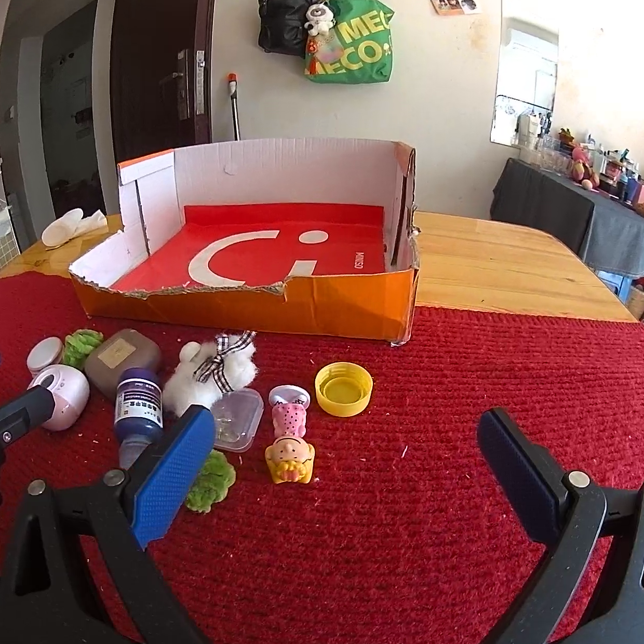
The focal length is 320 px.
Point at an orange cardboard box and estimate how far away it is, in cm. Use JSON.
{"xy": [287, 236], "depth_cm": 34.6}
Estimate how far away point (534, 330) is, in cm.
22.3
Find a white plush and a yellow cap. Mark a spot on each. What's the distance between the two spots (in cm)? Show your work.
White plush: at (184, 390), depth ≈ 13.5 cm
Yellow cap: at (342, 384), depth ≈ 17.5 cm
Difference in the image plane ≈ 7.4 cm
Depth difference = 17.5 − 13.5 = 4.0 cm
Straight-line distance = √(difference in the image plane² + depth difference²) = √(7.4² + 4.0²) = 8.4 cm
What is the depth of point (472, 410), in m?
0.164
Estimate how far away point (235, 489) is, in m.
0.123
